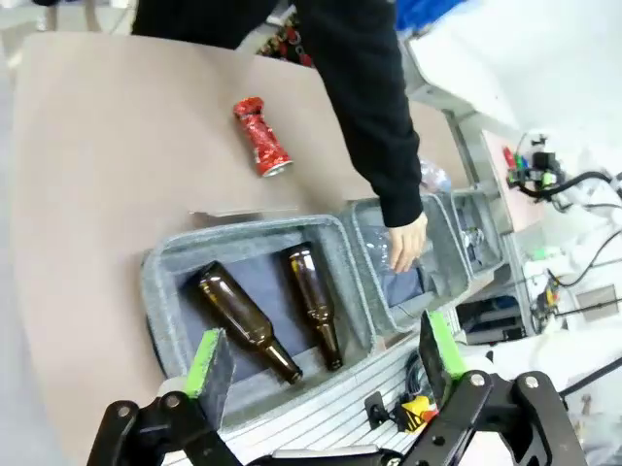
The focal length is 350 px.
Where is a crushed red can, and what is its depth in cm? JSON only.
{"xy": [273, 159], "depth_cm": 51.6}
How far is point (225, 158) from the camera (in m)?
0.513
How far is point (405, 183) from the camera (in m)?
0.492
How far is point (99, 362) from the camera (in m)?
0.331
